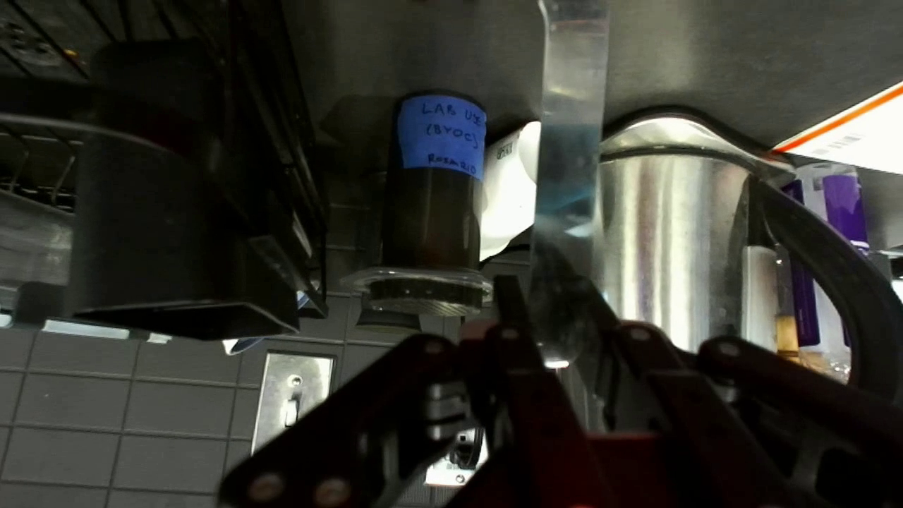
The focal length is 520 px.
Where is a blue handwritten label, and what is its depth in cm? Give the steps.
Position in the image: (440, 121)
Edge pixels: (397, 127), (484, 141)
Span in pixels = √((484 - 397)² + (141 - 127)²) = 88 px
Physical span ≈ 5.4 cm
Distance from the camera = focal length × physical span / span in pixels = 520 × 5.4 / 88 = 31.9 cm
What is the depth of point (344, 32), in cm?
27.1
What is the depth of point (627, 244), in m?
0.35
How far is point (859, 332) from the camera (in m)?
0.28
